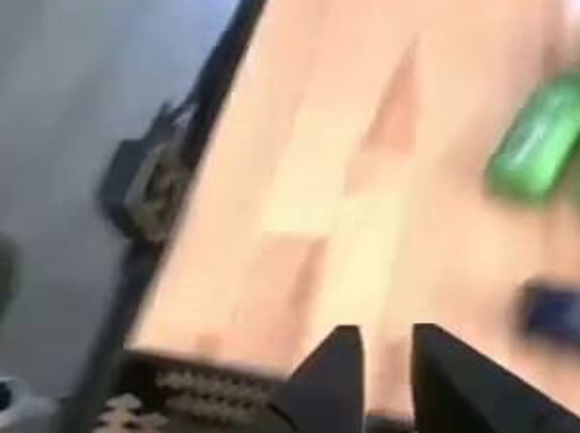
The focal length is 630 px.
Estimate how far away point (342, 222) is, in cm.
37.6
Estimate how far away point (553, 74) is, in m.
0.427
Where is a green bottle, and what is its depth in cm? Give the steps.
Pixel: (527, 164)
Edge pixels: (516, 120), (571, 154)
Size in pixels = √((571 − 516)² + (154 − 120)²) = 65 px
Actual size ≈ 3.8 cm
Depth = focal length × actual size ÷ size in pixels = 630 × 3.8 ÷ 65 = 36.8 cm
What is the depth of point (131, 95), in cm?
165.6
